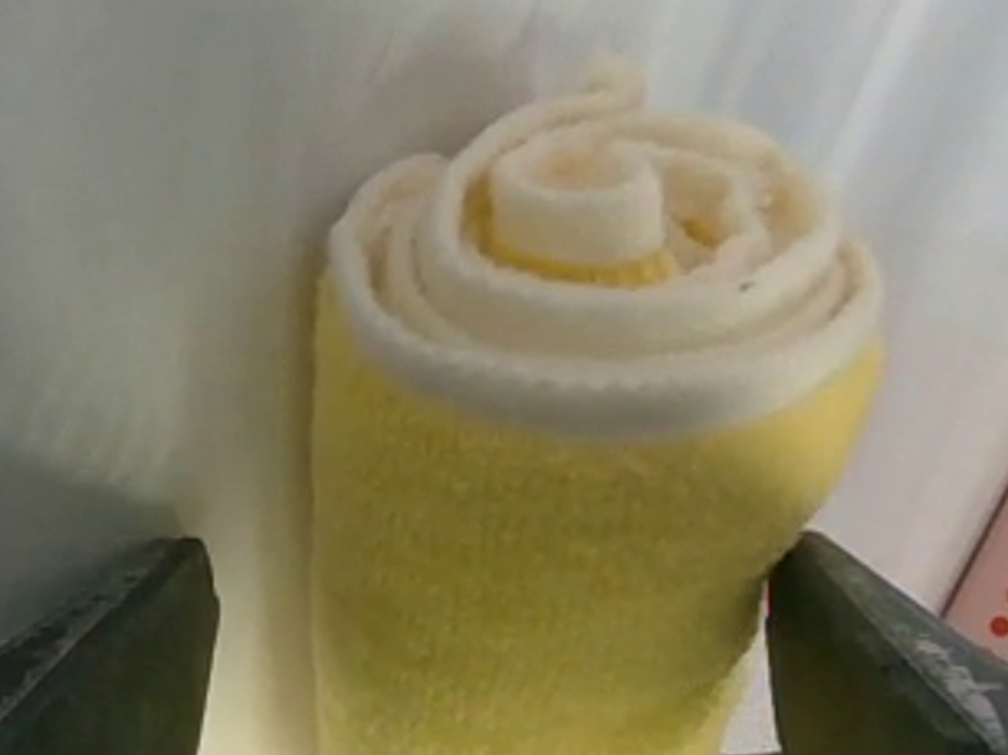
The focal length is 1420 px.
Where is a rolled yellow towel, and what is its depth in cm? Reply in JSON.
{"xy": [579, 576], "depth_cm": 12.7}
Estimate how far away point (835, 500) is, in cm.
36.9
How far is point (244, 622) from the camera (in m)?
0.165
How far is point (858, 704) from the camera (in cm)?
10.9
